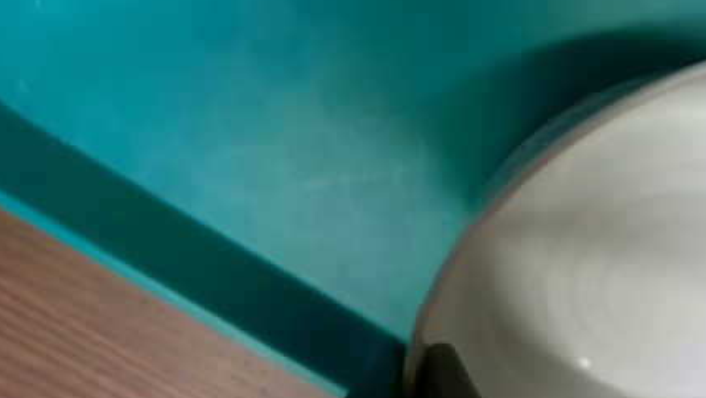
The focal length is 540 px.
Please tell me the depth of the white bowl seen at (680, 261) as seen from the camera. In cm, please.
About 10.7 centimetres.
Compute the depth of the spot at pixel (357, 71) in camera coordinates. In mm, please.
Its depth is about 120 millimetres.
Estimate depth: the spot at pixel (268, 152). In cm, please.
Close to 13.2 centimetres.
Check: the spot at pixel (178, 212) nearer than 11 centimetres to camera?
No.
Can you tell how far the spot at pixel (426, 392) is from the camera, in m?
That's 0.077 metres.
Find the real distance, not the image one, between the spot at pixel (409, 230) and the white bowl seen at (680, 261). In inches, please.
Somewhere around 2.4 inches.
